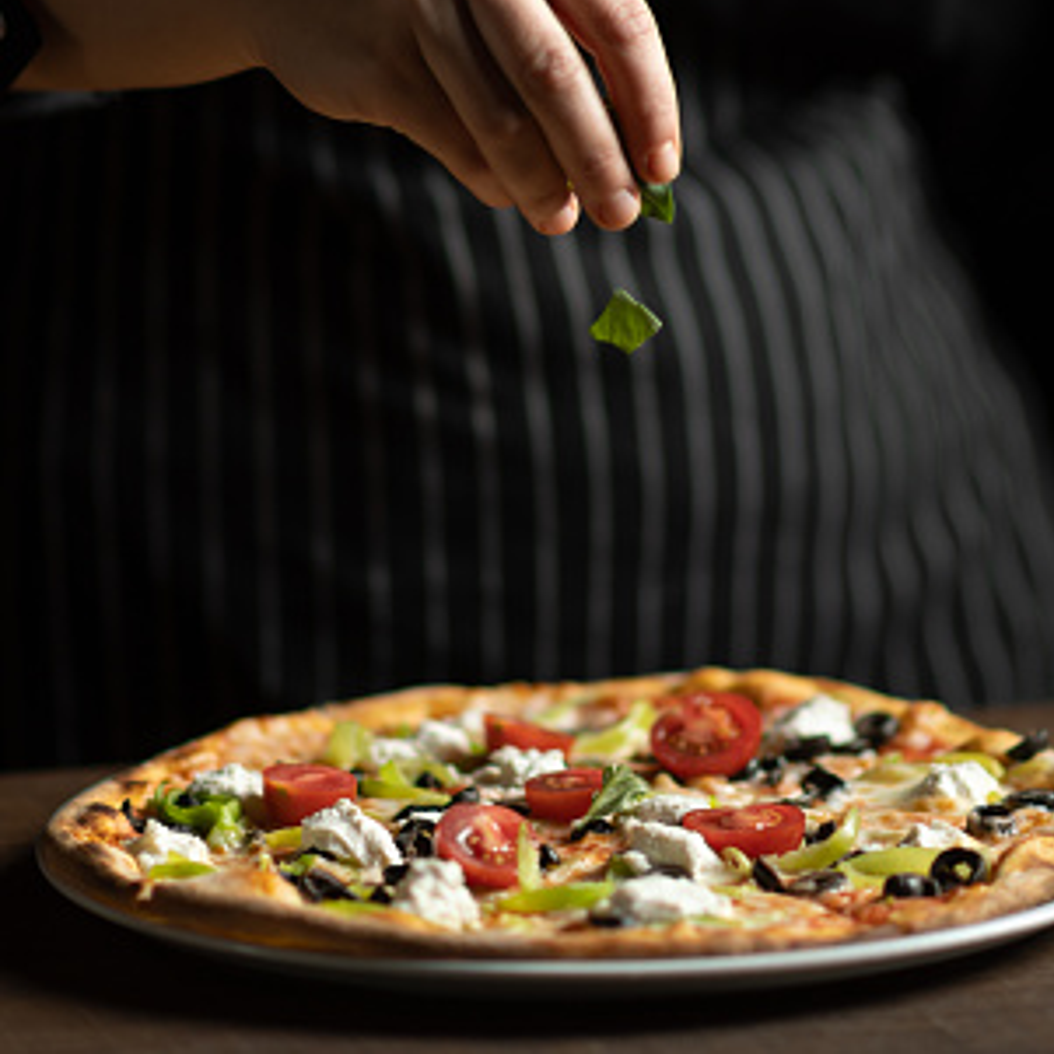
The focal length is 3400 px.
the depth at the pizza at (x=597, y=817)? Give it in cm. Approximately 105.4 centimeters.
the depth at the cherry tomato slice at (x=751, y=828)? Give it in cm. Approximately 101.7 centimeters.
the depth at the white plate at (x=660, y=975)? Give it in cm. Approximately 90.5 centimeters.
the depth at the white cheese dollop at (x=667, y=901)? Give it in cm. Approximately 94.4 centimeters.
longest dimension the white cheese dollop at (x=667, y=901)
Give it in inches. Approximately 1.3 inches.
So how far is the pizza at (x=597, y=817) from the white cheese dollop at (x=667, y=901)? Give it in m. Approximately 0.112 meters.
